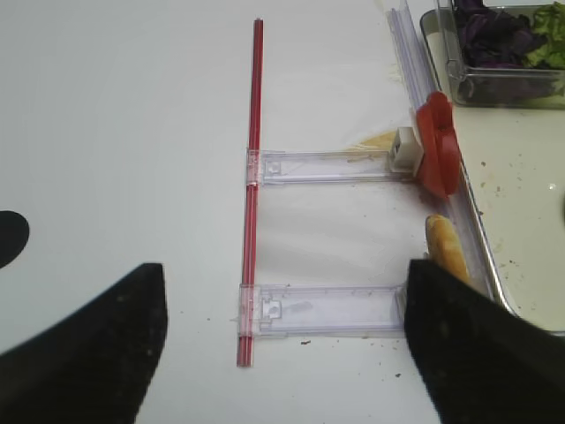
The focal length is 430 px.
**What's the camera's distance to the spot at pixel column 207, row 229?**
33 cm

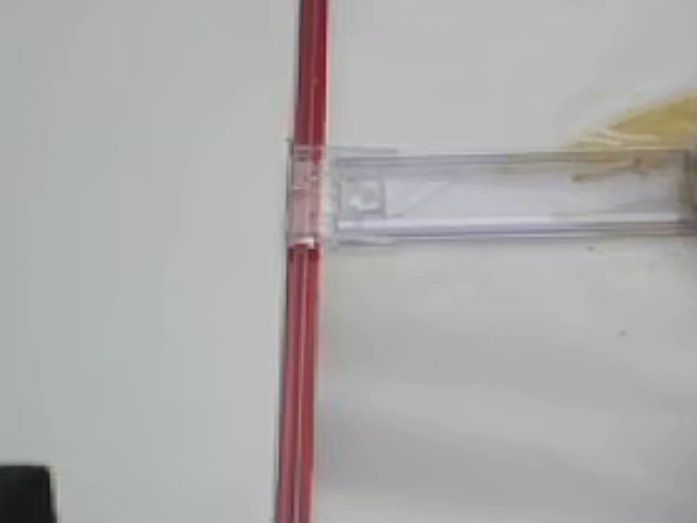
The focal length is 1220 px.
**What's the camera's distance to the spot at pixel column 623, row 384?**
32 cm

